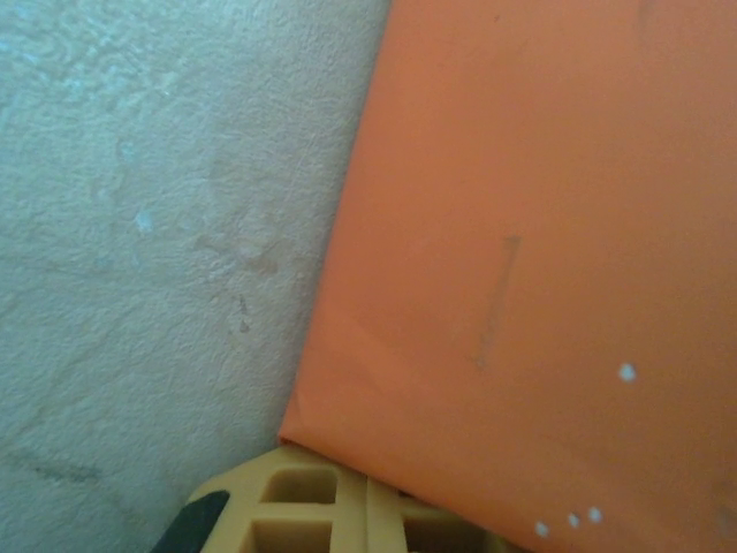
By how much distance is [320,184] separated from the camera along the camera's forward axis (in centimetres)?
8.5

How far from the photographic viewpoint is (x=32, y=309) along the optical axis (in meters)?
0.059

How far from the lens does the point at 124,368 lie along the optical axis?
0.067 meters

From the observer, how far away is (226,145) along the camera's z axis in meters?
0.073

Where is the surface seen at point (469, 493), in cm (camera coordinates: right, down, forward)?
(1.3, 2.7, 5.6)

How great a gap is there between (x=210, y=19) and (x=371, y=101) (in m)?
0.029

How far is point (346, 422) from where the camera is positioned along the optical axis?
68 mm

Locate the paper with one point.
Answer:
[541,255]

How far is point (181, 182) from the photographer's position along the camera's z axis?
0.069 meters

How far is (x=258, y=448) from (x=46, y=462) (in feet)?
0.106

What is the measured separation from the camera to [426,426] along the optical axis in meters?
0.060

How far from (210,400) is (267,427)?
1.3 centimetres

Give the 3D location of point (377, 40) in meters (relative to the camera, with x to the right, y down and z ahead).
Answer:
(0.003, -0.047, 0.090)

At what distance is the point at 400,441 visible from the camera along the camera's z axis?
0.063 metres
